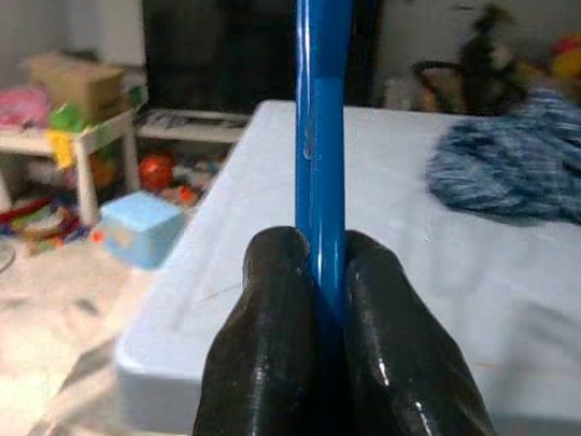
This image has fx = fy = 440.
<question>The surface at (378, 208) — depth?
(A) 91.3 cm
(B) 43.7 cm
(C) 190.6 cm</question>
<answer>(B) 43.7 cm</answer>
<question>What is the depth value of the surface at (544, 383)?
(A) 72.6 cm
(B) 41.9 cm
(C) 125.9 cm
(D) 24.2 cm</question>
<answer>(D) 24.2 cm</answer>
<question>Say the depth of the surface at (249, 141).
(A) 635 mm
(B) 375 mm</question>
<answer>(A) 635 mm</answer>
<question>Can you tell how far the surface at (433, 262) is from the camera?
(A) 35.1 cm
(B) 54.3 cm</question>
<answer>(A) 35.1 cm</answer>
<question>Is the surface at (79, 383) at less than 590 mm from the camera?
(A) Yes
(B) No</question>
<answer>(B) No</answer>
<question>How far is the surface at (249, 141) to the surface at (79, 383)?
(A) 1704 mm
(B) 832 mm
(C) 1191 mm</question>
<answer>(B) 832 mm</answer>
